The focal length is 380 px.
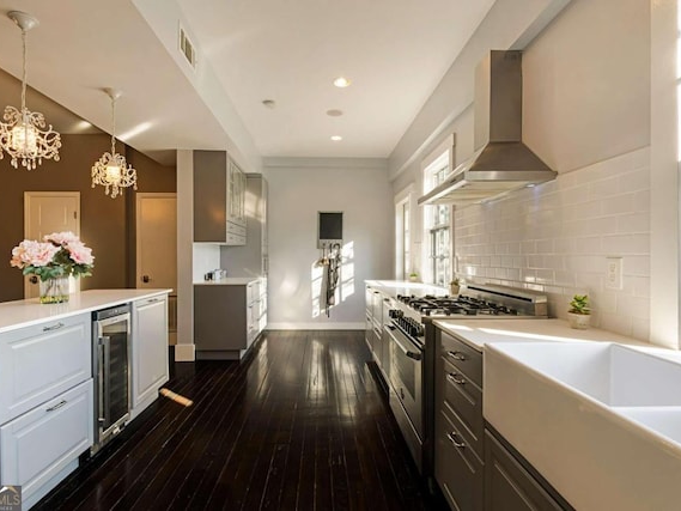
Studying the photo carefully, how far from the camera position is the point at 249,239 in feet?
18.7

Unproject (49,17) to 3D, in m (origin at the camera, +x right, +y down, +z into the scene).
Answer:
(-1.50, -1.23, 1.92)

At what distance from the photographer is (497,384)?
1292mm

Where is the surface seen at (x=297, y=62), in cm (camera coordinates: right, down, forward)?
(-37, -164, 324)

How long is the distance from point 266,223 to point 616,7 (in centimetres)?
520

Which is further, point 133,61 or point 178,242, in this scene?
point 178,242

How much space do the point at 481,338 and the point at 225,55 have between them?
9.49 ft

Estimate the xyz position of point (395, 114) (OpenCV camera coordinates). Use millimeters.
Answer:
(634, -1643, 4474)

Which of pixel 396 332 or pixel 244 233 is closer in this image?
pixel 396 332

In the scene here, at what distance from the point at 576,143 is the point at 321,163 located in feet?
15.8

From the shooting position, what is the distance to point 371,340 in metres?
4.51

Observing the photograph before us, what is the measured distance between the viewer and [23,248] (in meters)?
2.26

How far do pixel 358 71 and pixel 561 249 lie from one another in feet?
7.75

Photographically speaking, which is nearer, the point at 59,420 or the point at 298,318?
the point at 59,420

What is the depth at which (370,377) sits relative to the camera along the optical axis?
391 cm

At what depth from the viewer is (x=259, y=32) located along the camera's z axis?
9.11 ft

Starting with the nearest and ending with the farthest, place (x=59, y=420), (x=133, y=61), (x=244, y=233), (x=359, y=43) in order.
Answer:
1. (x=59, y=420)
2. (x=133, y=61)
3. (x=359, y=43)
4. (x=244, y=233)

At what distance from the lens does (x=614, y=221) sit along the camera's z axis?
165 centimetres

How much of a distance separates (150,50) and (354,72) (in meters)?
1.78

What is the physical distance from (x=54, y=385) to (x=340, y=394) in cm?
218

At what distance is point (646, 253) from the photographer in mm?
1494

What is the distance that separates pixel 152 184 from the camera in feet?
17.0

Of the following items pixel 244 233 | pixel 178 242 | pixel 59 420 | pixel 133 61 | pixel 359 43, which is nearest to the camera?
pixel 59 420
